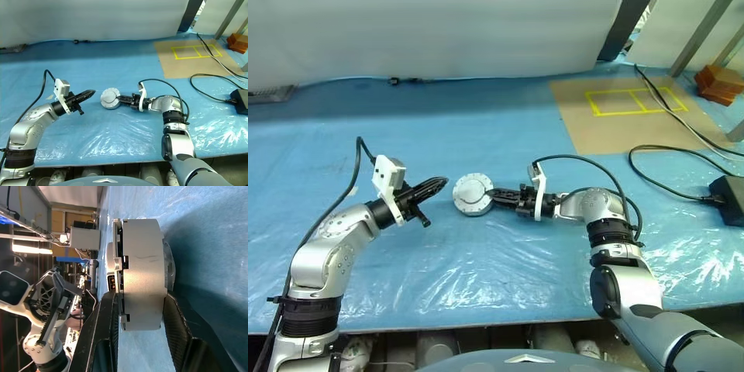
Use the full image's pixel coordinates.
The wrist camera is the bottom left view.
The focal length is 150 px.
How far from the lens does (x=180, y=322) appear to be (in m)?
0.066

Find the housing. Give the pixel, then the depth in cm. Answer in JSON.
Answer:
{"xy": [144, 263], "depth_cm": 8.6}

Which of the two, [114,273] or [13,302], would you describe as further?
[13,302]

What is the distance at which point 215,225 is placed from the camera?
0.283 ft

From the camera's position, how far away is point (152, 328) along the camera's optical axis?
0.098 meters

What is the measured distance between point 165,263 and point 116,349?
0.186 ft

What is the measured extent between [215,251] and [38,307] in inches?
9.24

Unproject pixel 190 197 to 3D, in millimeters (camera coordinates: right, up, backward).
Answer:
(48, 59, -108)

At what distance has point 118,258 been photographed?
89 mm

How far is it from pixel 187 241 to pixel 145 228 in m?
0.036

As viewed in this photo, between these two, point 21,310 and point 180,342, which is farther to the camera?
point 21,310

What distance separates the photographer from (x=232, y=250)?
7.6cm

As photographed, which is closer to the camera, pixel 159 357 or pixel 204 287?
pixel 204 287

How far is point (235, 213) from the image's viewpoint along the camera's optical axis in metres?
0.075

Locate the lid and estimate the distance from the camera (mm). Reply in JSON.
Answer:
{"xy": [117, 244], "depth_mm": 95}

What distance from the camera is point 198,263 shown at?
0.099m

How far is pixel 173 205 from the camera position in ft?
0.422

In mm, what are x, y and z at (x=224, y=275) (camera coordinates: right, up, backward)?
(54, 2, -80)

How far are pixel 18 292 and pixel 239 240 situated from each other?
24.5 centimetres
